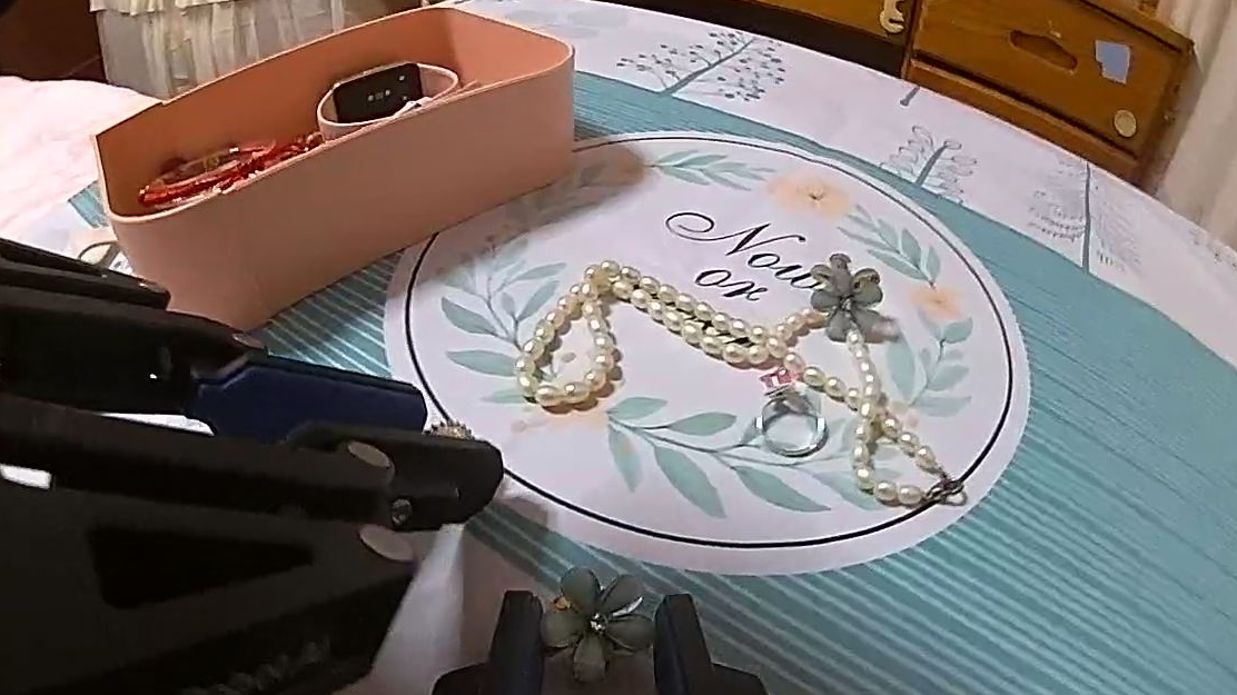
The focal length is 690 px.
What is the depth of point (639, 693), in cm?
12.7
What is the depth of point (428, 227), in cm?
21.8
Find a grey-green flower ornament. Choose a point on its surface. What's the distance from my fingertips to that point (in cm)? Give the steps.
Where the fingertips would meet: at (600, 638), depth: about 12.9 cm
Grey-green flower ornament: at (603, 632), depth: about 13.0 cm
Ahead = object depth - fingertip depth = 13.0 - 12.9 = 0.1 cm
Right of the fingertips: about 0.1 cm
Down from the fingertips: about -0.1 cm
Straight-line distance = sqrt(ahead^2 + right^2 + down^2) = sqrt(0.1^2 + 0.1^2 + (-0.1)^2) = 0.2 cm
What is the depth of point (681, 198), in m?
0.234
